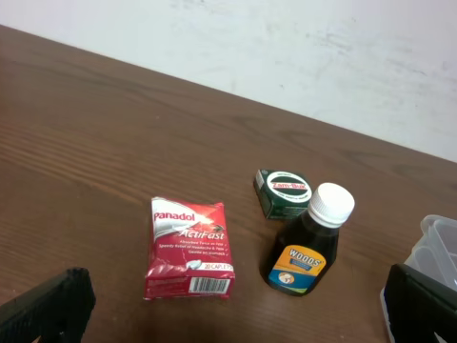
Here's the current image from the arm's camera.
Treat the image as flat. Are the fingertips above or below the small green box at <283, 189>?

Below

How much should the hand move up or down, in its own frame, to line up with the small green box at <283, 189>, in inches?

4.1 in down

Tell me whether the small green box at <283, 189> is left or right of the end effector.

Right

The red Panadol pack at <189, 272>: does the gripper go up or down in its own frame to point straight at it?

Down

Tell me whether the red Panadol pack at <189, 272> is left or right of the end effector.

Left

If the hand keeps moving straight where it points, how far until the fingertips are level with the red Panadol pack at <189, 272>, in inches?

About 4.3 in

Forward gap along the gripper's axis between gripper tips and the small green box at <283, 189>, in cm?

About 24.4 cm

